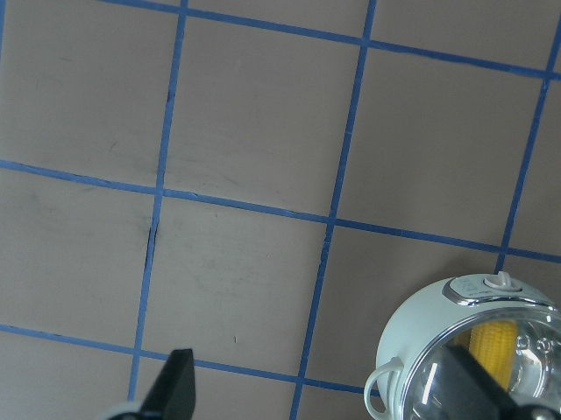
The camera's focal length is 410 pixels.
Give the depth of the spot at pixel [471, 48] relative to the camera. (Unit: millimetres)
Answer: Around 524 mm.
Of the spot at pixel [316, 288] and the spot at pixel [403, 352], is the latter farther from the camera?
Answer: No.
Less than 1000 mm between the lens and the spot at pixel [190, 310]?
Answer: Yes.
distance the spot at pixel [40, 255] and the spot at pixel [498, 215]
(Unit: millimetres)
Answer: Around 638 mm.
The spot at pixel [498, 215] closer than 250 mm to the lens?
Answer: No.
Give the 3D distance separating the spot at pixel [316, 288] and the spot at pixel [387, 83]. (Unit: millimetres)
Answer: Around 294 mm.
